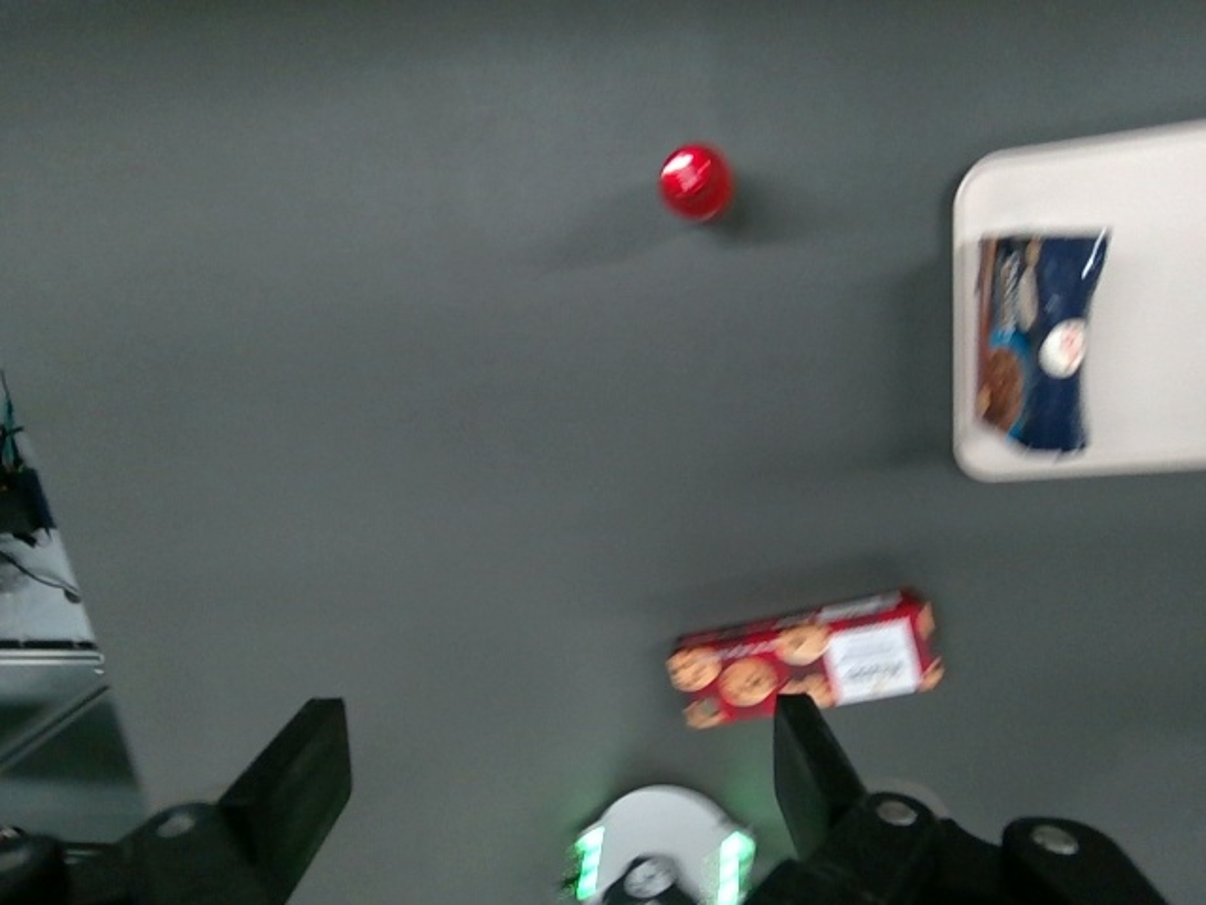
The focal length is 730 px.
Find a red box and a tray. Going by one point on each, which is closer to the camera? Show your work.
Red box: pixel (863, 649), depth ~ 60.1 cm
Tray: pixel (1137, 183), depth ~ 52.2 cm
Comparison: 52.2 < 60.1
Answer: tray
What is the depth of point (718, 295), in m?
0.597
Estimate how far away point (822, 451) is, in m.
0.624
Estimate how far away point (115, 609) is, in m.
0.721
